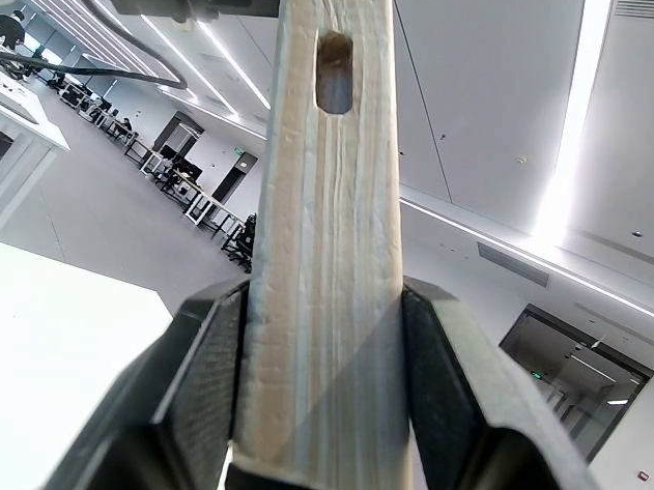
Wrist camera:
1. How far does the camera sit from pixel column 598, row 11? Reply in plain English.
The camera is separated from pixel column 598, row 11 by 1.353 meters.
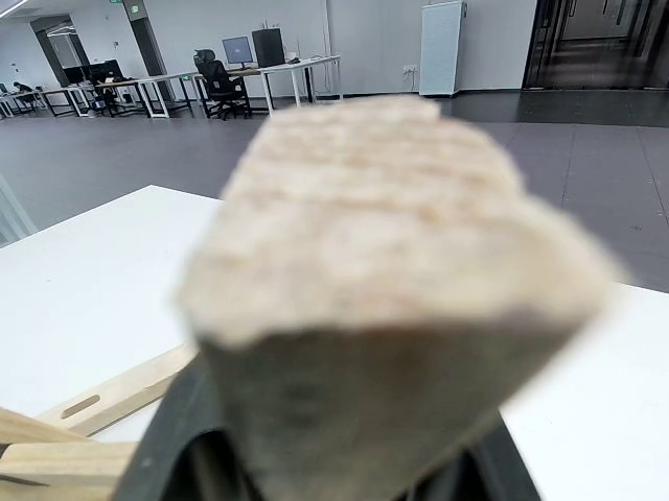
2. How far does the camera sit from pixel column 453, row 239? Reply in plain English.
The camera is separated from pixel column 453, row 239 by 0.043 meters.
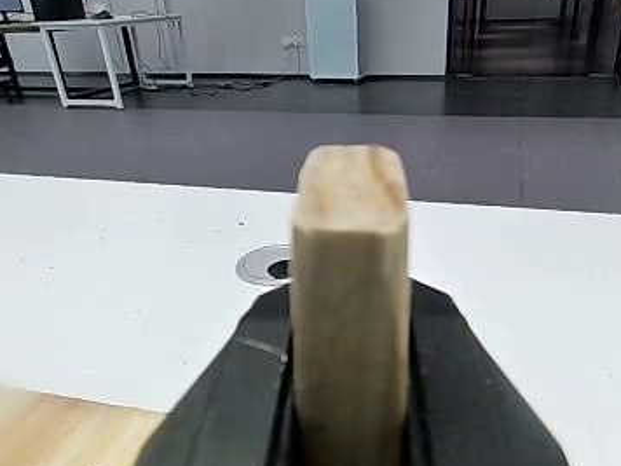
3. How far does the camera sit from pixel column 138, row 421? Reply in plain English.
The camera is separated from pixel column 138, row 421 by 0.189 meters.
